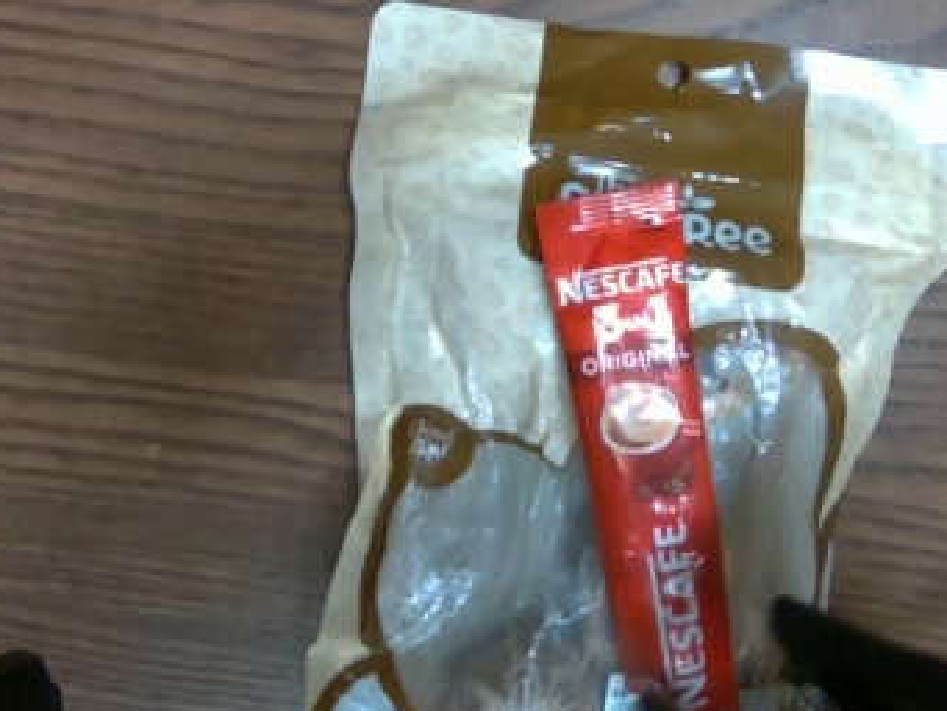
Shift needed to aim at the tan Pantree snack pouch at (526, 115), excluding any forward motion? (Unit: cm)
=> In the wrist camera view, aligning the jaws with the tan Pantree snack pouch at (526, 115) takes a move of 0.2 cm right and 3.4 cm up.
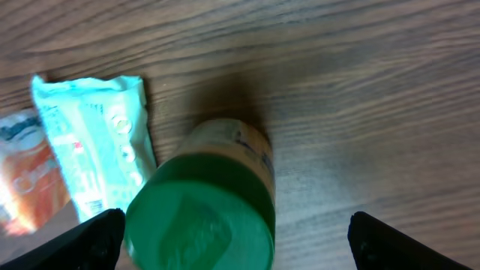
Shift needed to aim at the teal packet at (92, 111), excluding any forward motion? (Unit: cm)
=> In the wrist camera view, aligning the jaws with the teal packet at (92, 111) takes a move of 9.1 cm left and 2.1 cm up.
